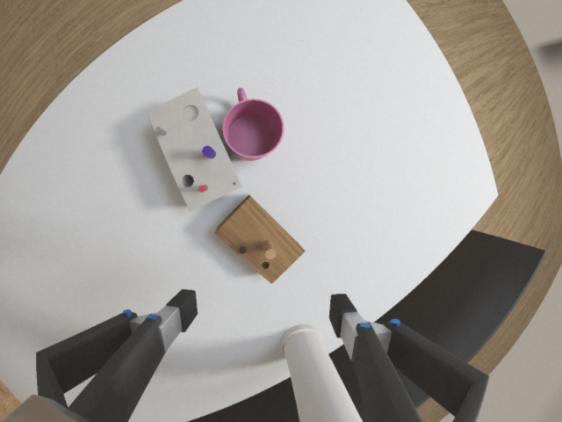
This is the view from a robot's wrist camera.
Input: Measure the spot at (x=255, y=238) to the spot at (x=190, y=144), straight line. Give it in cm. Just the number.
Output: 17
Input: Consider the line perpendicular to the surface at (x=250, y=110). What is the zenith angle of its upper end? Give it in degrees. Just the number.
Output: 89
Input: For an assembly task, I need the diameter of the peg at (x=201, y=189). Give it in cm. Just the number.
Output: 1
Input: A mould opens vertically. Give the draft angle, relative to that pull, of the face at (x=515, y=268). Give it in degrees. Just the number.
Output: 0
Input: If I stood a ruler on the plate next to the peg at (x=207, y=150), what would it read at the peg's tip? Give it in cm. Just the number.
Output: 4
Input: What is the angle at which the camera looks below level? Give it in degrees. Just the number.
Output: 78
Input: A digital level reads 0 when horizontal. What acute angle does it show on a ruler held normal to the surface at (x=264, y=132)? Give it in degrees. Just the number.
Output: 90
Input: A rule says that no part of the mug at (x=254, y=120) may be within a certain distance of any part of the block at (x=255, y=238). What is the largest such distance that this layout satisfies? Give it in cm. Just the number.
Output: 5
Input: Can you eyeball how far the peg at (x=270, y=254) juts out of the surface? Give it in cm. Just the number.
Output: 5
